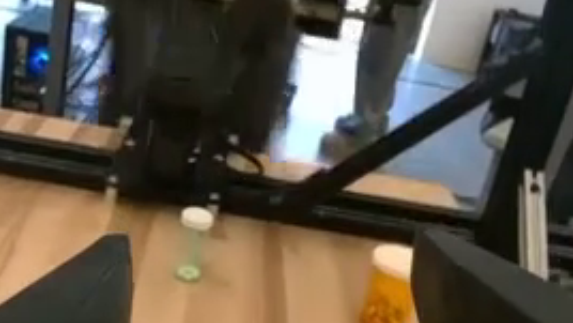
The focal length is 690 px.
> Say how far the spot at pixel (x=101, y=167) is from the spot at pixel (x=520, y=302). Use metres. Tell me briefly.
Approximately 0.718 metres.
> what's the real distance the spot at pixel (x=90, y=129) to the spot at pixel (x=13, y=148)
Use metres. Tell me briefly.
Estimated: 0.127 metres.
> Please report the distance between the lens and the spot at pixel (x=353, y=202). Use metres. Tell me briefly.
It's 0.814 metres away.
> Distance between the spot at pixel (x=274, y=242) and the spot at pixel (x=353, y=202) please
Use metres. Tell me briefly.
Just about 0.135 metres.
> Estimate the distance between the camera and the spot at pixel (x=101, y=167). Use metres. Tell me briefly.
That's 0.761 metres.
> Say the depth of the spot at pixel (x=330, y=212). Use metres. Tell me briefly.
Approximately 0.778 metres.
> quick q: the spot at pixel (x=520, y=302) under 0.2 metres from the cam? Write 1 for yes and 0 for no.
1
